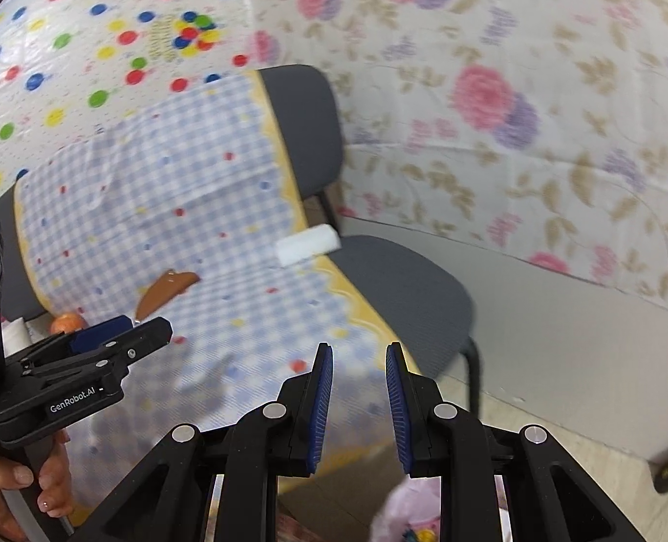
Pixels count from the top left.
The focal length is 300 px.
Prompt: Given 7 inches, is the pink-lined trash bin @ (415,532) nearer the camera than that? Write 1 for yes and 0 for no.
Response: 0

Prompt: Which one is deeper in the image, the spot at (193,501) or the spot at (331,123)?
Response: The spot at (331,123) sits farther back.

Prompt: Check whether the distance from the camera to the spot at (446,221) is below 29 inches. Write 1 for yes and 0 for no.
Response: 1

Prompt: What is the depth value of the spot at (335,28)? In inches, please.
Response: 19.4 inches from the camera.

